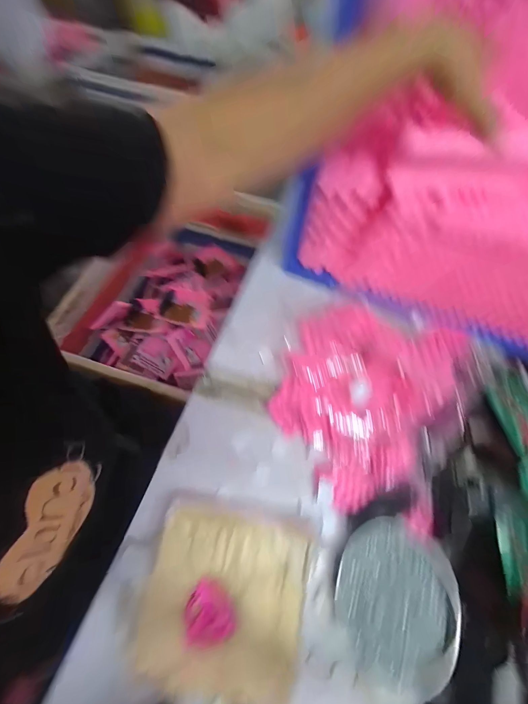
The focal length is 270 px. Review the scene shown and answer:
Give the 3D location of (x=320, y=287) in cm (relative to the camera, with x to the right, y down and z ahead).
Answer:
(10.9, -12.8, 53.5)

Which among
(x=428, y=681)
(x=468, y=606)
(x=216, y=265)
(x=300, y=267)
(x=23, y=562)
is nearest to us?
(x=23, y=562)

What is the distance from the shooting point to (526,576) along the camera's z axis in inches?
12.08

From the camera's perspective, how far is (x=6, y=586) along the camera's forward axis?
0.192 m

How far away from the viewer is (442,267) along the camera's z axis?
0.413 m

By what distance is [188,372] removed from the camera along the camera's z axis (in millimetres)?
860

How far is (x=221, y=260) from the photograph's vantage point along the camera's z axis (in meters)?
1.123

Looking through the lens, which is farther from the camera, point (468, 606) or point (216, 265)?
point (216, 265)

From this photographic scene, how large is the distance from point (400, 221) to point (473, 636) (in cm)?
50.3

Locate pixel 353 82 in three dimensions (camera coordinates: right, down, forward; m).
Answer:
(0.086, -0.262, 0.263)

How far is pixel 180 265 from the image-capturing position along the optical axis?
108.0 centimetres

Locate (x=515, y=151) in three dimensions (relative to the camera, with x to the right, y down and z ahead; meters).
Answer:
(0.289, -0.232, 0.317)

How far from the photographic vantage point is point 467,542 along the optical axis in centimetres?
33.8

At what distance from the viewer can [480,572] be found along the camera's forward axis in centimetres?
32.2

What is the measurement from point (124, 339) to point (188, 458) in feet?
2.138

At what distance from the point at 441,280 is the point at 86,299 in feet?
2.887

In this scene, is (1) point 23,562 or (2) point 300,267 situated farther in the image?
(2) point 300,267

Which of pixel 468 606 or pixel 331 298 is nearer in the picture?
pixel 468 606

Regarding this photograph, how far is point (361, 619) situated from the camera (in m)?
0.305

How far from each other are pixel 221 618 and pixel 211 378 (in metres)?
0.288

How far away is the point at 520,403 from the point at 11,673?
3.879 ft

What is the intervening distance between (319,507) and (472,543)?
19.2 cm

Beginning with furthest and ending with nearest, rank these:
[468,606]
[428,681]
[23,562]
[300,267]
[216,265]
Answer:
[216,265]
[300,267]
[468,606]
[428,681]
[23,562]
